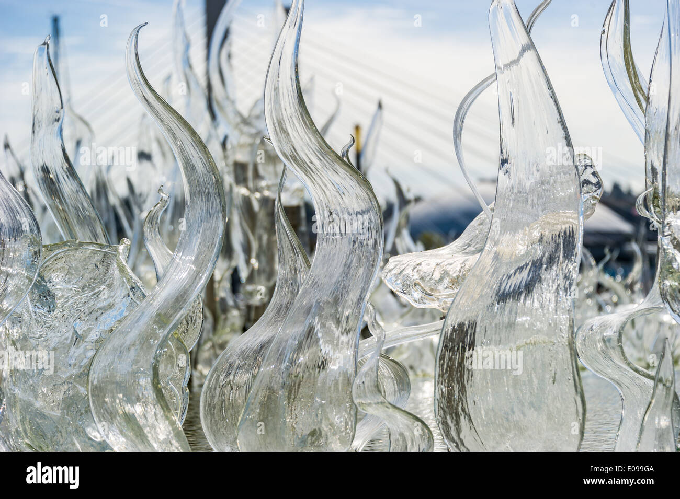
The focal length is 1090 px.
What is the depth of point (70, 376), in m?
1.57
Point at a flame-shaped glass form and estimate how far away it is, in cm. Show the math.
Position in the image: (166, 303)
Endpoints: (132, 449), (142, 24)
Apparent size = √((142 - 132)² + (449 - 24)²) = 425 px
Physical size ≈ 58.0 cm
Distance = focal length × physical size / apparent size = 1090 × 58.0 / 425 = 148.8 cm
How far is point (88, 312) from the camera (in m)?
1.60
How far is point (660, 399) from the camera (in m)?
1.40
